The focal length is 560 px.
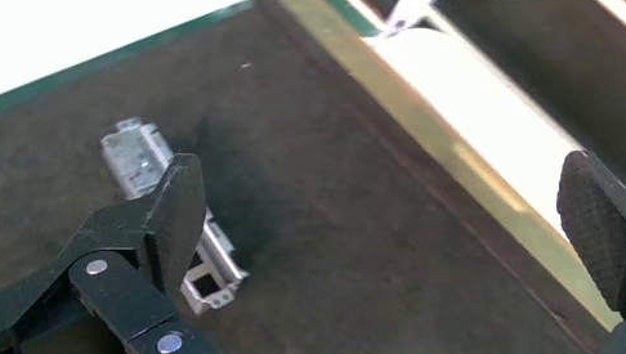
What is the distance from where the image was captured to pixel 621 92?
1362 millimetres

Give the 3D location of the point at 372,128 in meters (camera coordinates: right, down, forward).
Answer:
(0.052, -0.042, 0.477)

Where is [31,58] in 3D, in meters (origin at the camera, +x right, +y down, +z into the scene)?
(-0.204, -0.087, 0.415)

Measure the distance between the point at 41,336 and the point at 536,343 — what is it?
402 millimetres

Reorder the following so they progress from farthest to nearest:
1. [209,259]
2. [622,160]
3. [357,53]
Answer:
[622,160] > [357,53] > [209,259]

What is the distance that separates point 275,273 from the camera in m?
0.393

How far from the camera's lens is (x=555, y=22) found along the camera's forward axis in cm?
137.8

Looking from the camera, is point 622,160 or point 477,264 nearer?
point 477,264

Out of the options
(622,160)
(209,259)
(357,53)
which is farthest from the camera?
(622,160)

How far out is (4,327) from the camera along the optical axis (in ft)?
0.317

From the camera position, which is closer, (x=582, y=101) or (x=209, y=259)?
(x=209, y=259)

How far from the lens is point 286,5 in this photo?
20.08 inches

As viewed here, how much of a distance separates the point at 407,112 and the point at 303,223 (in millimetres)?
147

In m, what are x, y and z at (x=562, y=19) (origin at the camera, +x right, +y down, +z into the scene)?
(0.653, -0.411, 1.402)

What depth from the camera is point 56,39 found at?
1.406 feet

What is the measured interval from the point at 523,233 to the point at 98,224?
1.319 feet

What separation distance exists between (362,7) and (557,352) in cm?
97.0

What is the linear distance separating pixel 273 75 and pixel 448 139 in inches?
6.38

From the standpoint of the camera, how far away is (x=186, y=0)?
49.1 centimetres

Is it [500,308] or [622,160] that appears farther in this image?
[622,160]

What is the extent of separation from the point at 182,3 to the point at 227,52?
0.067 meters

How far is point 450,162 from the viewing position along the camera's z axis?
0.476 m

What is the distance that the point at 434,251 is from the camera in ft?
1.435
